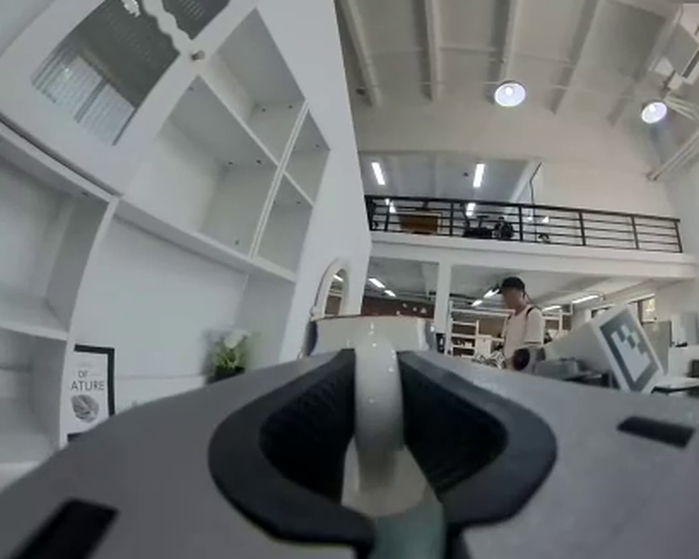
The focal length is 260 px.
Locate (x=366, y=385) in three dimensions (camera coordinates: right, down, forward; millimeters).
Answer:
(7, 45, 108)

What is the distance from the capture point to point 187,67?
37.6cm

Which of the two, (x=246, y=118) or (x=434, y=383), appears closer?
(x=434, y=383)

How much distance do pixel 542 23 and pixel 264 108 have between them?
555.8cm

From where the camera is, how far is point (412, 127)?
206.75 inches

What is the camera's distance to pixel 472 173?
5632mm

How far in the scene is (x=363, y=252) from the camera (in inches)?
108.56

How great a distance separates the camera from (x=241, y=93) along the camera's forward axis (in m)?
0.795

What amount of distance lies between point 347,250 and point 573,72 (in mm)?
5964

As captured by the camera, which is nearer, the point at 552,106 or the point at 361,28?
the point at 361,28

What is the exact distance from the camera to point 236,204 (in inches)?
31.16

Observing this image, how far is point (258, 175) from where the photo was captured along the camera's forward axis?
79.2cm

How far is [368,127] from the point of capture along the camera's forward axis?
5.506 m

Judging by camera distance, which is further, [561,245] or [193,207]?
[561,245]

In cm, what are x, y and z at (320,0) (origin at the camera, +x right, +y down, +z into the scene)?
(-23.8, -172.7, 103.6)

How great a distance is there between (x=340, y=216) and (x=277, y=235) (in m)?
1.054

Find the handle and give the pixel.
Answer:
(373,411)

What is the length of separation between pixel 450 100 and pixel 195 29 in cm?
677.2
